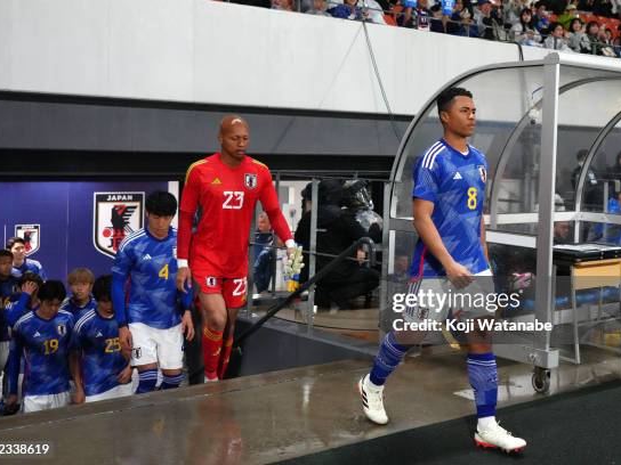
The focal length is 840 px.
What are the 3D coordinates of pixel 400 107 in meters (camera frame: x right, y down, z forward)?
(1.32, -1.84, 12.32)

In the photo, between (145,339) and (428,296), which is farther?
(145,339)

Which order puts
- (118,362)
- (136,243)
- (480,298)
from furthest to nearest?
1. (118,362)
2. (136,243)
3. (480,298)

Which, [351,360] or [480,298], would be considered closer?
[480,298]

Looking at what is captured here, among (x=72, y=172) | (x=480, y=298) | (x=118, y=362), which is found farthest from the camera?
(x=72, y=172)

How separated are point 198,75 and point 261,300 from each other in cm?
380

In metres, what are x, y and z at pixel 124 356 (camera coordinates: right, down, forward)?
(-1.36, 0.91, 6.16)

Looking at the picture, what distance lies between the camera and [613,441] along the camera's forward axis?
13.3 feet

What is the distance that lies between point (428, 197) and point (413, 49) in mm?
8732

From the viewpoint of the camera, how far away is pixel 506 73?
16.6 feet

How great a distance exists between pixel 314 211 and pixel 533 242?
208cm

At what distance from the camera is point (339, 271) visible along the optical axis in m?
7.75

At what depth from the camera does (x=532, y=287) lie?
5.23 meters

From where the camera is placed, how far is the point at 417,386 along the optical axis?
5004mm

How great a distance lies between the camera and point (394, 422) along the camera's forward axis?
4321 millimetres

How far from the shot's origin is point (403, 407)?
180 inches

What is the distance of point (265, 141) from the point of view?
437 inches

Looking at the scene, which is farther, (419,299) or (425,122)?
(425,122)

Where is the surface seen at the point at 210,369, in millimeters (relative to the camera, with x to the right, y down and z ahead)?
(-651, 896, 5454)

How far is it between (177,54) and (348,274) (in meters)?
3.97

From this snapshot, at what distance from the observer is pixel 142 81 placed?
32.4 feet

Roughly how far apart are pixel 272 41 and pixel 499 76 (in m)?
6.27

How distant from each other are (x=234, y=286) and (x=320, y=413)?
1.17 metres
